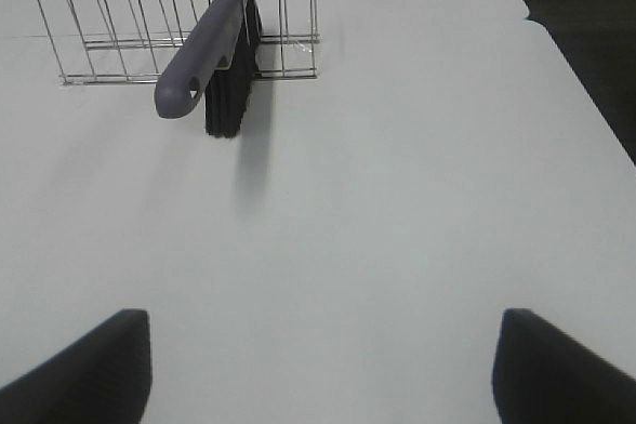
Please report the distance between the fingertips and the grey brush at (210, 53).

about 377 millimeters

